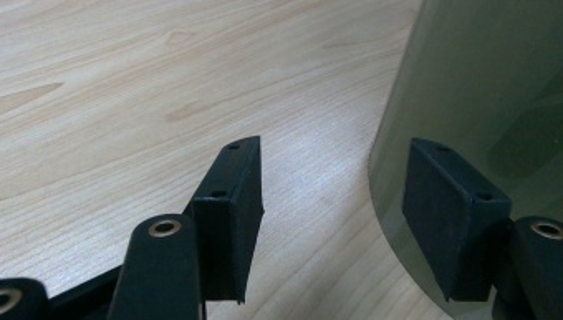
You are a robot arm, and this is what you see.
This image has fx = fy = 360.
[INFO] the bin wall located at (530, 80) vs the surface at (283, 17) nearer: the bin wall located at (530, 80)
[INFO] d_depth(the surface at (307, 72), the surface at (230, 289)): 14.8cm
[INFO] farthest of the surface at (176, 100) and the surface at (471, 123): the surface at (176, 100)
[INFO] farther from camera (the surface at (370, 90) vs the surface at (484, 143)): the surface at (370, 90)
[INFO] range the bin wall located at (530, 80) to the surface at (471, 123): 1.8cm
